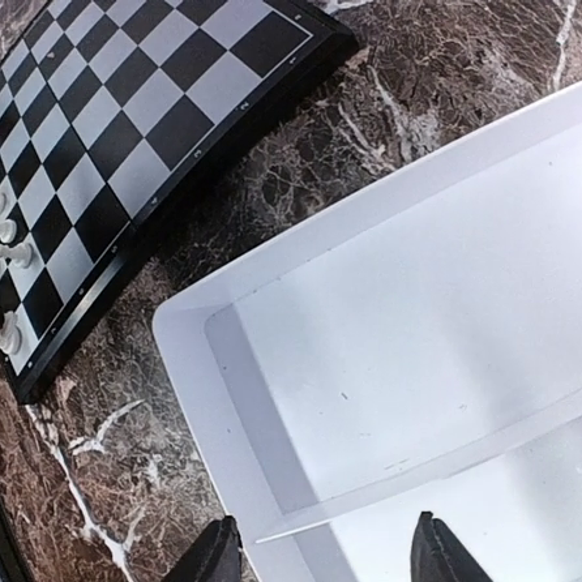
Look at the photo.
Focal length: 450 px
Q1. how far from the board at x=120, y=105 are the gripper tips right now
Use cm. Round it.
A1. 24

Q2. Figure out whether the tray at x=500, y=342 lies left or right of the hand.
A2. right

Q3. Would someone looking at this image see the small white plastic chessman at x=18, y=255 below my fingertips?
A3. no

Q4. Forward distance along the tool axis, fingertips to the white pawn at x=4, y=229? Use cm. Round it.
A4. 17

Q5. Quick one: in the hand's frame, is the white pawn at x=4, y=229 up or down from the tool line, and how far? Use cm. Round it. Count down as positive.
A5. -4

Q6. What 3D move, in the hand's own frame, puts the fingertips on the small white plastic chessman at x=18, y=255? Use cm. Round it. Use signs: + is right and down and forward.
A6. (-19, -2, 16)

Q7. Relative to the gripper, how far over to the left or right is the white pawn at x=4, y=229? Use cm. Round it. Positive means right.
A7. -21

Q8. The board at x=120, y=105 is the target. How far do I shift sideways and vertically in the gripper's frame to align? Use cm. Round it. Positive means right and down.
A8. (-12, -10)

